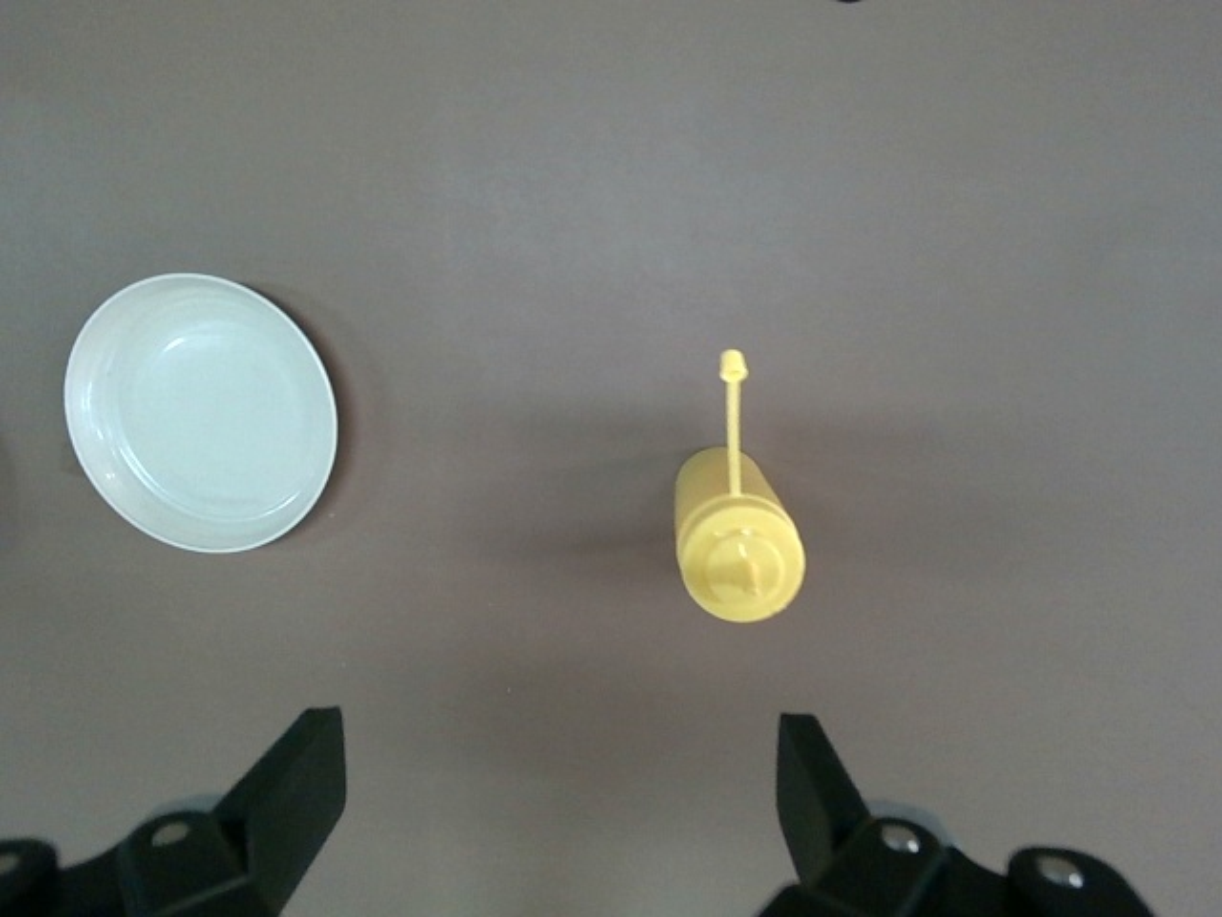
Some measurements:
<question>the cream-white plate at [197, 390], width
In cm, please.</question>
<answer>Around 19.6 cm.</answer>
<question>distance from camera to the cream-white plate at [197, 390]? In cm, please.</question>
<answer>Around 53.4 cm.</answer>
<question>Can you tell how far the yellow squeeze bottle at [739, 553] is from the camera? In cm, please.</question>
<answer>Around 36.4 cm.</answer>
